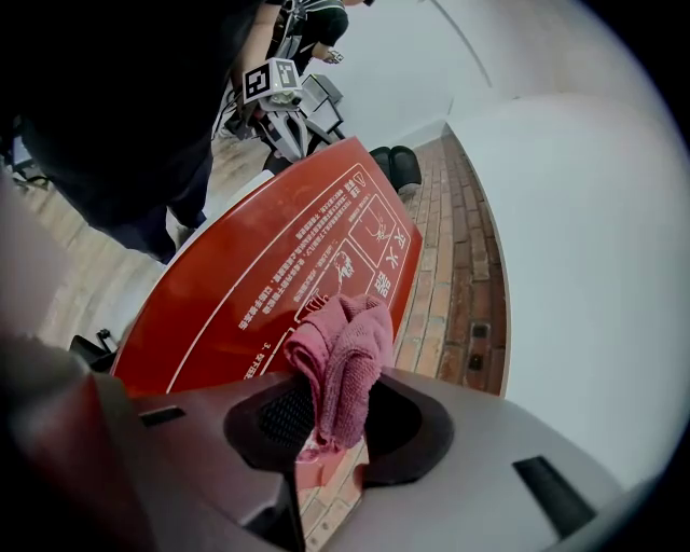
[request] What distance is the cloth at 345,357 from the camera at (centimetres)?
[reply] 8.2 cm
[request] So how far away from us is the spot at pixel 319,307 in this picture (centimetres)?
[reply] 11.6 cm
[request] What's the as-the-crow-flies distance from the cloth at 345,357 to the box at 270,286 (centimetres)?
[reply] 6.1 cm
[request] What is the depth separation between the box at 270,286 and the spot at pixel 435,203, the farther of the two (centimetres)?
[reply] 63.7 cm
